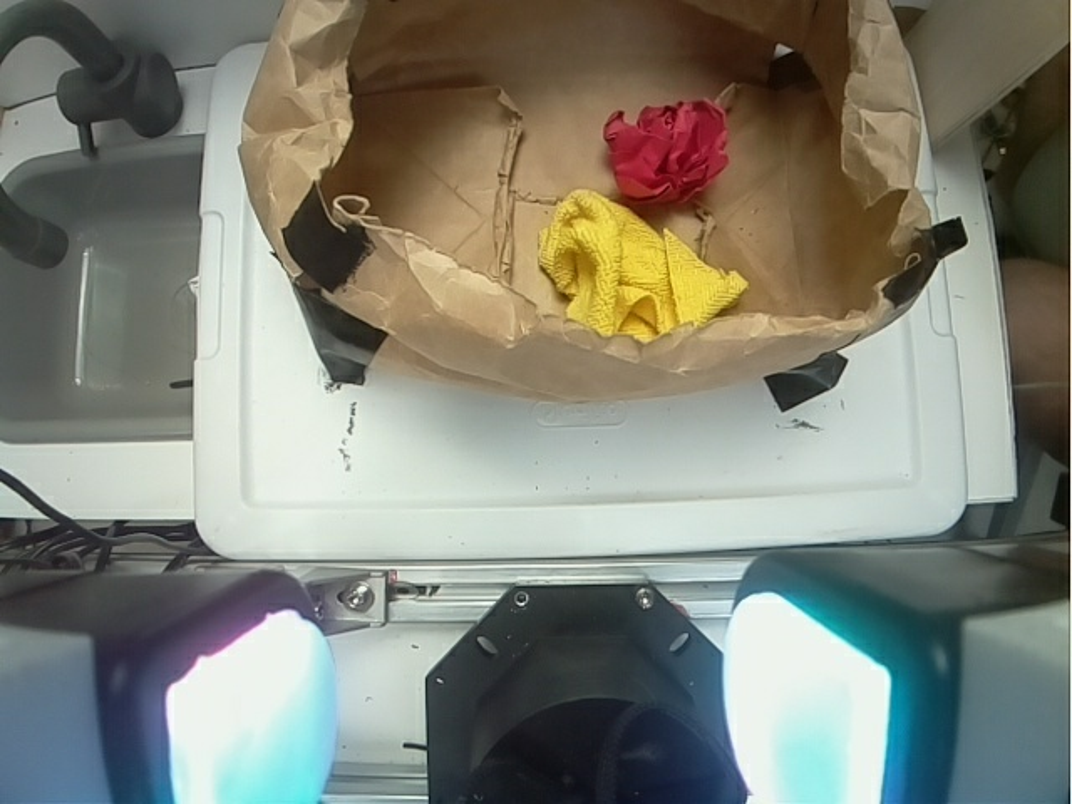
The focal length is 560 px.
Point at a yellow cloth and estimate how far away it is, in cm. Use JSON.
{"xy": [630, 268], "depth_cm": 27.3}
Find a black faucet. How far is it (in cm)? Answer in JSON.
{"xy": [101, 76], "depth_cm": 29.6}
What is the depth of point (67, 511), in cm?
30.1
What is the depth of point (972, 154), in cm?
30.1
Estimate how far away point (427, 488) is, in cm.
29.2
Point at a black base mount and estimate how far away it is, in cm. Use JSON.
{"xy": [580, 689], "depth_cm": 20.4}
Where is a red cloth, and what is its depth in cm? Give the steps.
Pixel: (670, 153)
Endpoints: (611, 163), (725, 146)
Span in the image = √((725 - 611)² + (163 - 146)²) = 115 px
Real span ≈ 5.6 cm
Distance from the camera = focal length × real span / span in the image = 560 × 5.6 / 115 = 27.3 cm
